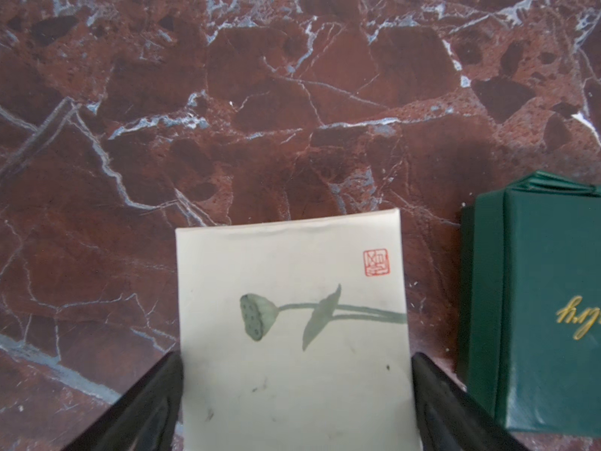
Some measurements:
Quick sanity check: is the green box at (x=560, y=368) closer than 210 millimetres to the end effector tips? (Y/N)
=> Y
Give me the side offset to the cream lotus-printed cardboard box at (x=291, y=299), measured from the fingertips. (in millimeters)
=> 3 to the left
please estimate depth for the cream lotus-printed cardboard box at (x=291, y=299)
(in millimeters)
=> 91
